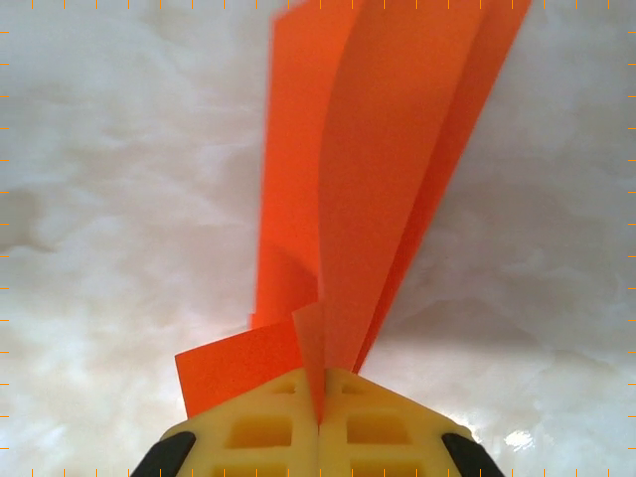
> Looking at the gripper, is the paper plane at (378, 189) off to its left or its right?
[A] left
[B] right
B
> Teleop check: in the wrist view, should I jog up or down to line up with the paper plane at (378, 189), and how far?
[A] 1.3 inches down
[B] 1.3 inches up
B
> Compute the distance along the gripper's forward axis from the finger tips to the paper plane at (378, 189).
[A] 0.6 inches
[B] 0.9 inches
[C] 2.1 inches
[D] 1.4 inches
C
